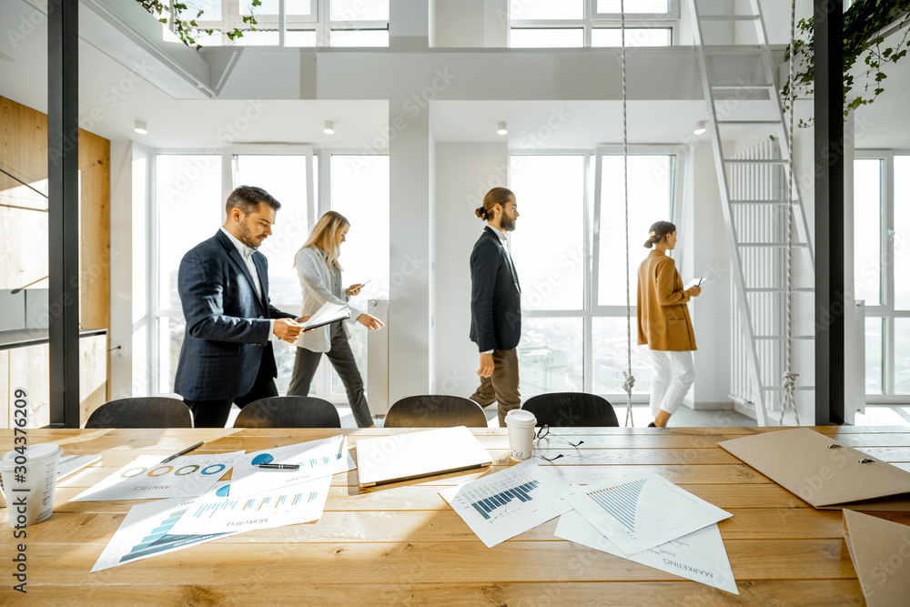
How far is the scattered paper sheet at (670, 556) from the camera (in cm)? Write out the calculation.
Opposite edges: (559, 518), (732, 573)
Actual size ≈ 33.6 cm
Apparent size = sqrt((732 - 559)^2 + (573 - 518)^2) = 182 px
Focal length ≈ 400 px
Distance = focal length * actual size / apparent size = 400 * 33.6 / 182 = 73.8 cm
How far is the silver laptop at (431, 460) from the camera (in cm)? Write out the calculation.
Opposite edges: (357, 470), (486, 449)
Actual size ≈ 36.9 cm
Apparent size = sqrt((486 - 357)^2 + (470 - 449)^2) = 131 px
Distance = focal length * actual size / apparent size = 400 * 36.9 / 131 = 112.7 cm
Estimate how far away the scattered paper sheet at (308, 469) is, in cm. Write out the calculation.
Opposite edges: (231, 479), (348, 449)
Actual size ≈ 32.8 cm
Apparent size = sqrt((348 - 231)^2 + (479 - 449)^2) = 121 px
Distance = focal length * actual size / apparent size = 400 * 32.8 / 121 = 108.4 cm
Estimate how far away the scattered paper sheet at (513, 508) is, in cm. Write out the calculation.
Opposite edges: (463, 520), (560, 475)
Actual size ≈ 24.4 cm
Apparent size = sqrt((560 - 463)^2 + (520 - 475)^2) = 107 px
Distance = focal length * actual size / apparent size = 400 * 24.4 / 107 = 91.2 cm
